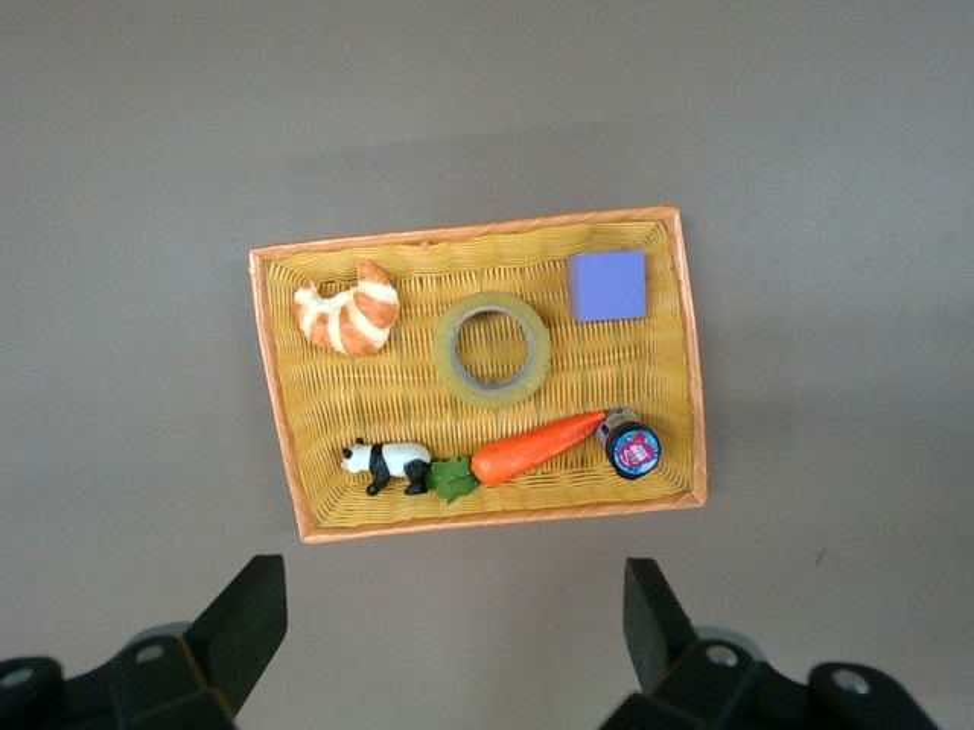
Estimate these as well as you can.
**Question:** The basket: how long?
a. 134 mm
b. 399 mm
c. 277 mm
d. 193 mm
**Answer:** b. 399 mm

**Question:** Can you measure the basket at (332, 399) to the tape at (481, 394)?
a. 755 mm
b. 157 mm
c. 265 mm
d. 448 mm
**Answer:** b. 157 mm

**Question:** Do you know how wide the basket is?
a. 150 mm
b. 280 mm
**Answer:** b. 280 mm

